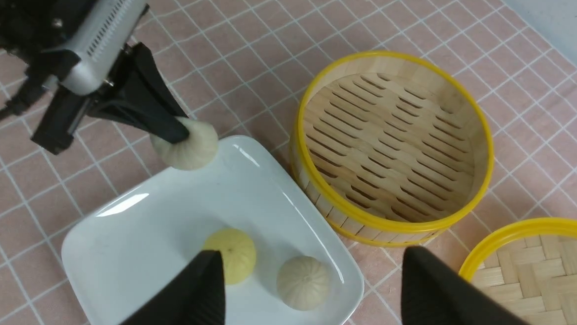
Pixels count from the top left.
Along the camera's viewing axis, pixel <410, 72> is 55.9 centimeters out.
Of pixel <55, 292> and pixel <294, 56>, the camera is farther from pixel <294, 56>.
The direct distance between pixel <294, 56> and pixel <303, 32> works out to 4.7 centimeters.
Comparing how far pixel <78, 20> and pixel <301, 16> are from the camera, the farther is pixel <301, 16>.
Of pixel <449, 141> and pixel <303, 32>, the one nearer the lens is pixel <449, 141>.
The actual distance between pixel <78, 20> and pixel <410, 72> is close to 39.9 centimeters.
